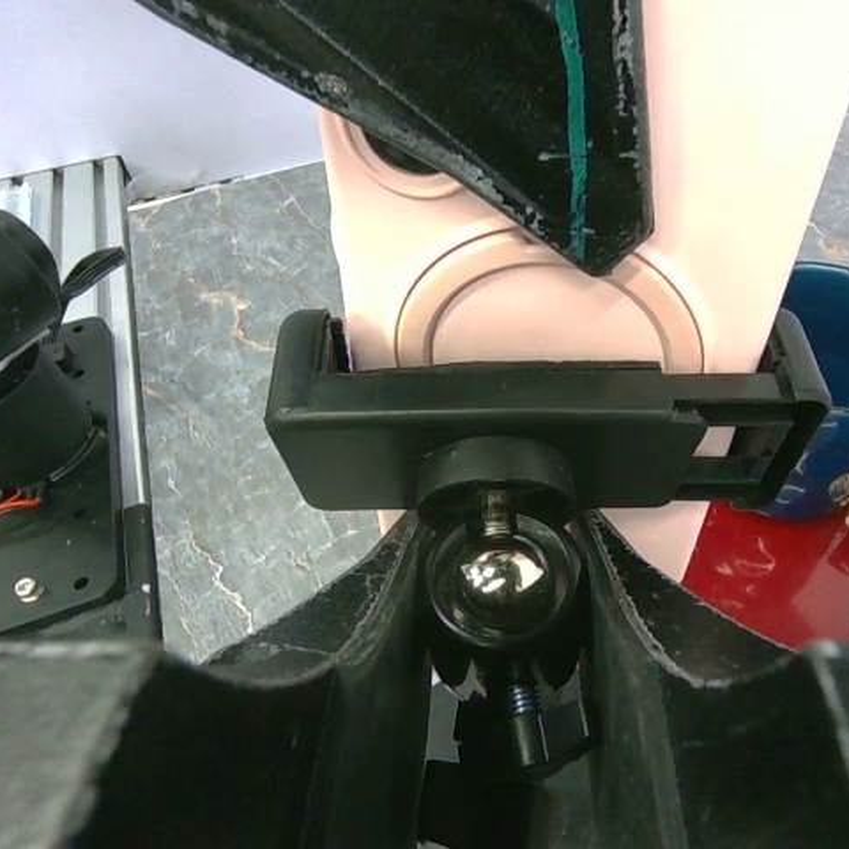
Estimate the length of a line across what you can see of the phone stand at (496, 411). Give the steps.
Real size ≈ 9.2 cm
Edge pixels: (266, 411), (828, 411)
Apparent size = 828 - 266 = 562 px
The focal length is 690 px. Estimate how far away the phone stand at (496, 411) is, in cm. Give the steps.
Distance = focal length · real size / apparent size = 690 · 9.2 / 562 = 11.3 cm
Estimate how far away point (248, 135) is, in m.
0.580
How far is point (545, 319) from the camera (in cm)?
11.8
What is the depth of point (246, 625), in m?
0.300
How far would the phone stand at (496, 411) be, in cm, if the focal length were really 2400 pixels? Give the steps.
Distance = focal length · real size / apparent size = 2400 · 9.2 / 562 = 39.3 cm
